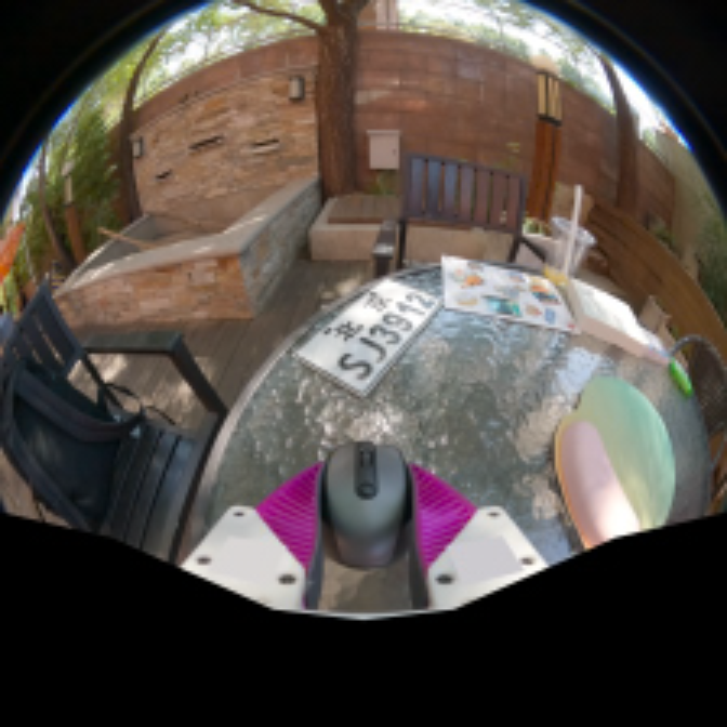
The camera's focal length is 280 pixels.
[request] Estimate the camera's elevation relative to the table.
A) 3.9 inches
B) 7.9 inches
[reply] B) 7.9 inches
